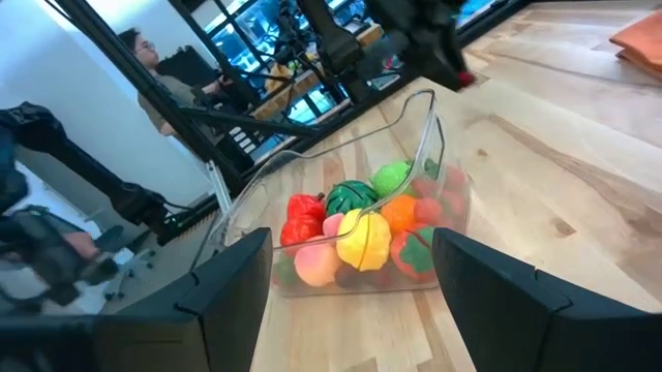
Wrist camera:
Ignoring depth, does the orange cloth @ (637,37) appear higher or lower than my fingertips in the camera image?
Higher
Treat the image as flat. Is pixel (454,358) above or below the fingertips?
Below
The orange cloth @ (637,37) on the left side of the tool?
No
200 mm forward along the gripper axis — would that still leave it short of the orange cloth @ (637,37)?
Yes
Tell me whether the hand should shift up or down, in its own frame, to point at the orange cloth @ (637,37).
Up
